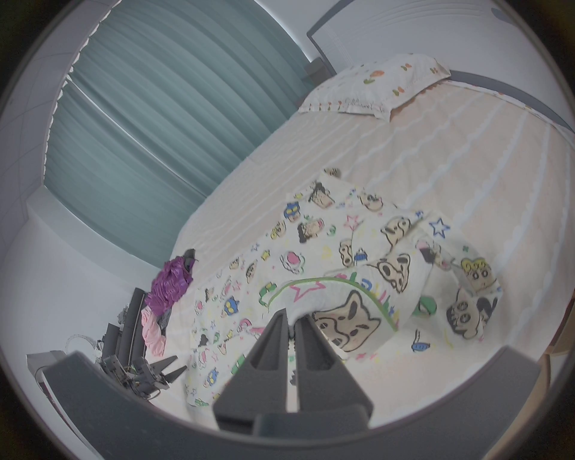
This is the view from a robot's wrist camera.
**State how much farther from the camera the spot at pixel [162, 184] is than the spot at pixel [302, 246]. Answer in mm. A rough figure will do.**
1028 millimeters.

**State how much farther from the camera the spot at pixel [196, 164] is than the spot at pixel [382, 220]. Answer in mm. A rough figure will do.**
1118 millimeters.

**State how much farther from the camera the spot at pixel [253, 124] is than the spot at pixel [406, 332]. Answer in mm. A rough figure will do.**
1104 millimeters.

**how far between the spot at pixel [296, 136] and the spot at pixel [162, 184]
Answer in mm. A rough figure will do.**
1508 millimeters.

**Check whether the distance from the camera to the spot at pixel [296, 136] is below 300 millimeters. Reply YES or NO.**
NO.

